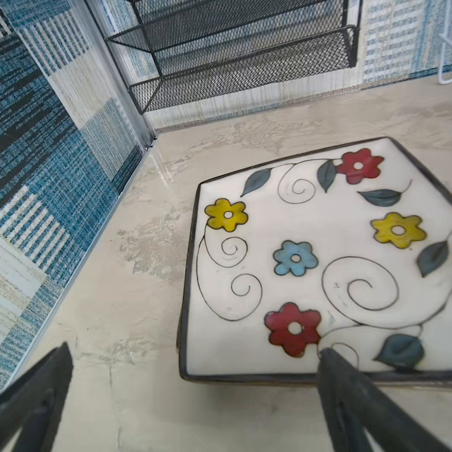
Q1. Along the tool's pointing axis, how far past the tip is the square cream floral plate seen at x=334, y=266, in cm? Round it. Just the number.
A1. 10

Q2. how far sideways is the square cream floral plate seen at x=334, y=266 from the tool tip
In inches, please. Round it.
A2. right: 4

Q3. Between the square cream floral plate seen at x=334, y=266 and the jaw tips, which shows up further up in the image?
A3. the square cream floral plate seen at x=334, y=266

